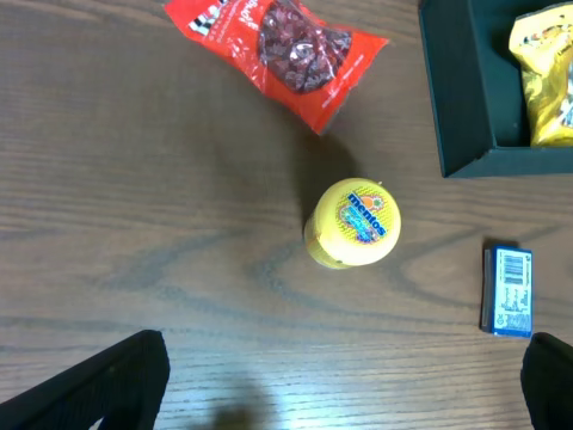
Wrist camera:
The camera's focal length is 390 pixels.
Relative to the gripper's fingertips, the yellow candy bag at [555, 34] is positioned 20.0 centimeters right, 6.6 centimeters up and 32.8 centimeters forward.
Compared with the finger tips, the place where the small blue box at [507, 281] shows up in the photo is higher.
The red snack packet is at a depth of 32.7 centimeters.
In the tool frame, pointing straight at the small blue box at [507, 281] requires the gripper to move down.
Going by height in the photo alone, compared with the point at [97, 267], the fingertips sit lower.
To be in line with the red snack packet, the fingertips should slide 3.2 centimeters left.
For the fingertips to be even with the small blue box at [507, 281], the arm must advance 20.5 centimeters.
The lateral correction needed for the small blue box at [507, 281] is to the right.
